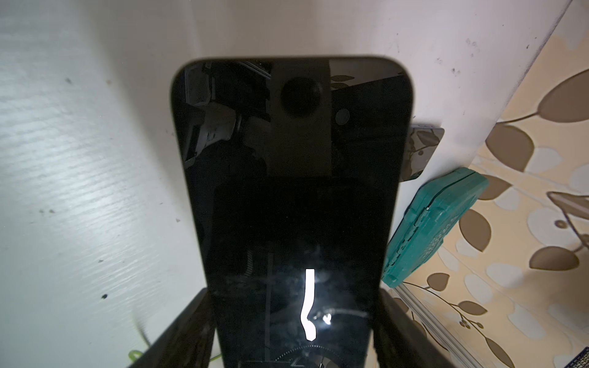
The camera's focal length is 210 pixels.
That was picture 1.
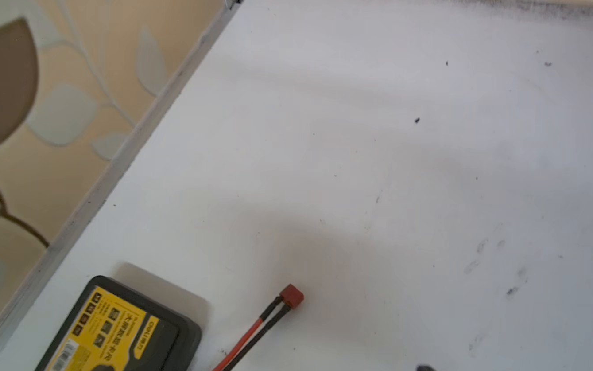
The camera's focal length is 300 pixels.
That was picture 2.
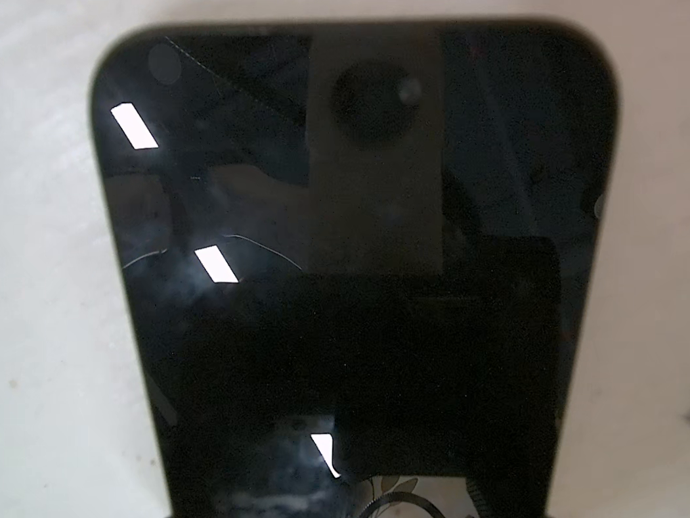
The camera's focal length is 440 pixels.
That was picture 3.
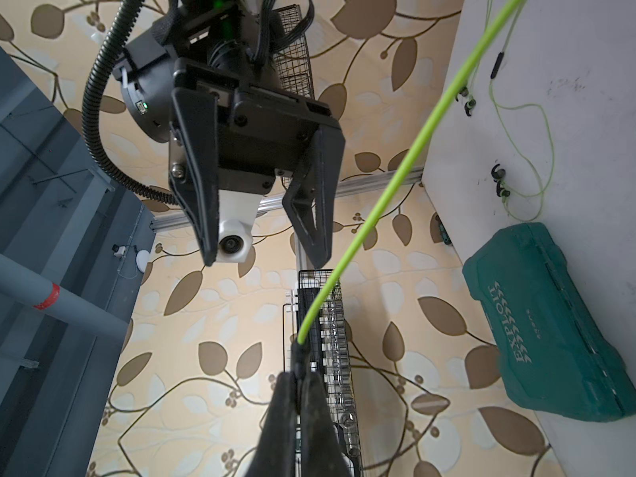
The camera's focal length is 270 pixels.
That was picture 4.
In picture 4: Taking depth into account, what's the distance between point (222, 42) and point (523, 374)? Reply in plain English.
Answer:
The distance from point (222, 42) to point (523, 374) is 22.3 inches.
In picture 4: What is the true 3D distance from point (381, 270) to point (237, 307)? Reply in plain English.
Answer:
A string stretched from point (381, 270) to point (237, 307) would measure 16.1 inches.
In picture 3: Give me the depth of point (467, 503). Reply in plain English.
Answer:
From the lens, point (467, 503) is about 3.2 inches away.
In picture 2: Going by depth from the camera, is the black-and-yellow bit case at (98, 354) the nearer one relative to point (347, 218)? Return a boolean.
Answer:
True
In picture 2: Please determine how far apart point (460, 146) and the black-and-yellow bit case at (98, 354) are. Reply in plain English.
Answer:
Point (460, 146) and the black-and-yellow bit case at (98, 354) sit about 11.6 inches from each other.
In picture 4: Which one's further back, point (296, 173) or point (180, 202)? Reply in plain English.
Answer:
Ranking point (296, 173) and point (180, 202) by depth, the farther comes out as point (296, 173).
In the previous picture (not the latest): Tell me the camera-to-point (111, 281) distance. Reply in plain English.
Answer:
The camera sees point (111, 281) at a depth of 3.0 inches.
